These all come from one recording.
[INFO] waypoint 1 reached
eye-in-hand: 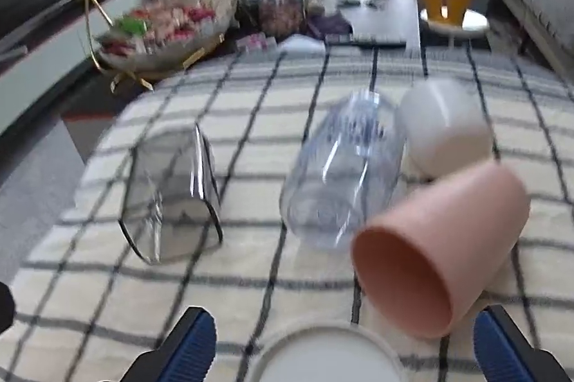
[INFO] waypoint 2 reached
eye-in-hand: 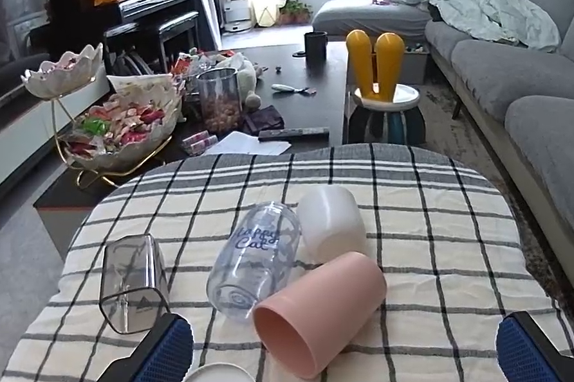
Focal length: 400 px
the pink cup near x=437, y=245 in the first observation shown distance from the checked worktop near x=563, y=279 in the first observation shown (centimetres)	13
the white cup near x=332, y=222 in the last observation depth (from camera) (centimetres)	41
